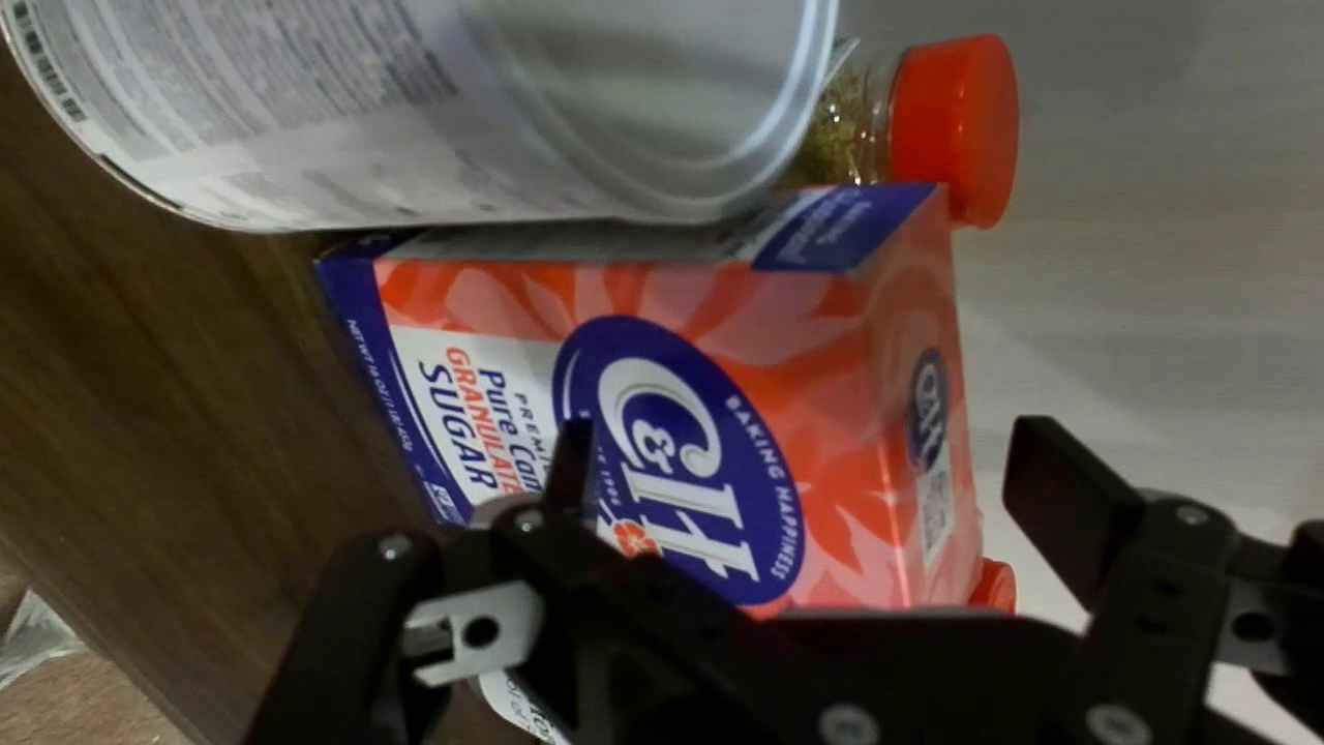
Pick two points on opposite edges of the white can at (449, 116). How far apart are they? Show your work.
Real size ~ 16.3 cm
Edges: (52, 116), (811, 116)
Size in pixels = 811 - 52 = 759 px
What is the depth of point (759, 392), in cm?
13.6
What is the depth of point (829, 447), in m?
0.134
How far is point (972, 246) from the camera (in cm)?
45.0
